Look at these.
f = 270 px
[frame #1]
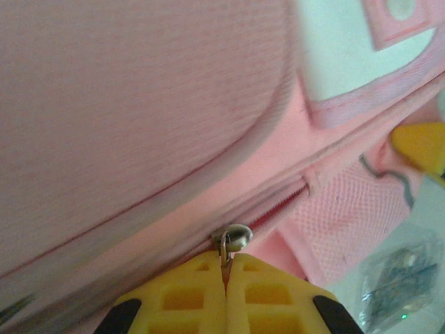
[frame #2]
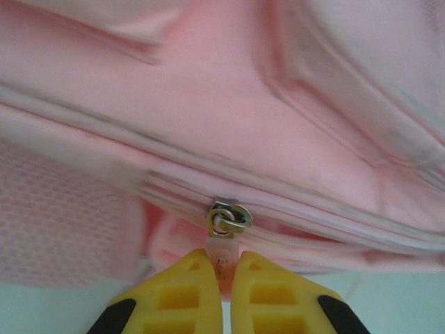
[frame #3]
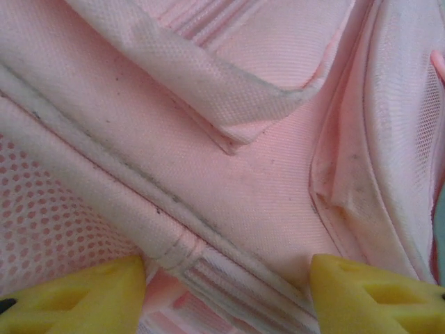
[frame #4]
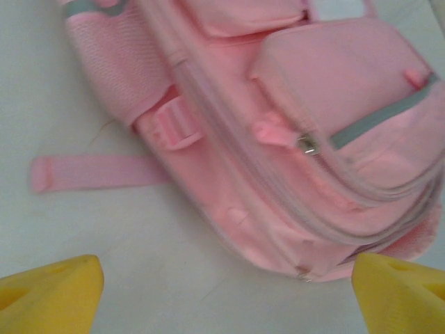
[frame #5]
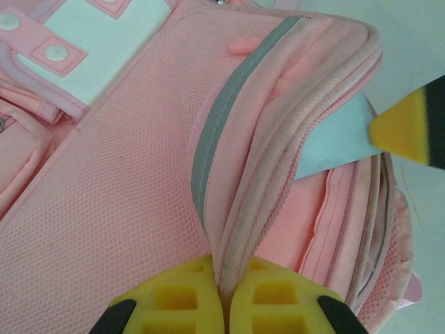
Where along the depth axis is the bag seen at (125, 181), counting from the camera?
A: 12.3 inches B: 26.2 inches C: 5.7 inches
C

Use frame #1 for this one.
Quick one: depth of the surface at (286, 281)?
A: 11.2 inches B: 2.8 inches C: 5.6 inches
B

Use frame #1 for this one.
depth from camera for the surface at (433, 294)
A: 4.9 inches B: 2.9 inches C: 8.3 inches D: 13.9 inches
D

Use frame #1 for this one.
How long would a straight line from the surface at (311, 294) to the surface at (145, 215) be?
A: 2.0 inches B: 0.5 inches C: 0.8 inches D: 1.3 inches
A

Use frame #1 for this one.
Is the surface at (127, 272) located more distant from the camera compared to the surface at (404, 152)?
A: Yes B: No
B

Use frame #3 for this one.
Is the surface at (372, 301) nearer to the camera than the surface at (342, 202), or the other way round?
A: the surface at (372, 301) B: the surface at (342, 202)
A

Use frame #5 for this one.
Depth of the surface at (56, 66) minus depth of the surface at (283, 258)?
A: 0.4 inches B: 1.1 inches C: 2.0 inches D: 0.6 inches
B

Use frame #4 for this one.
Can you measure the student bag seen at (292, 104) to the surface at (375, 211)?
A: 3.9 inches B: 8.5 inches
A

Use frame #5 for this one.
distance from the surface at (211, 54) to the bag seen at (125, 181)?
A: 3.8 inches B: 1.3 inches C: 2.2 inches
A

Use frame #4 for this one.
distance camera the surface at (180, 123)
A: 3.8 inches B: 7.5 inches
B

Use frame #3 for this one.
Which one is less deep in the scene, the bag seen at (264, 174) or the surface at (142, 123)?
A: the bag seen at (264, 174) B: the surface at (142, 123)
B

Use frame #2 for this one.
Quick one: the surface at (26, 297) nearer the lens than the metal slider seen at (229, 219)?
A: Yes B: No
B

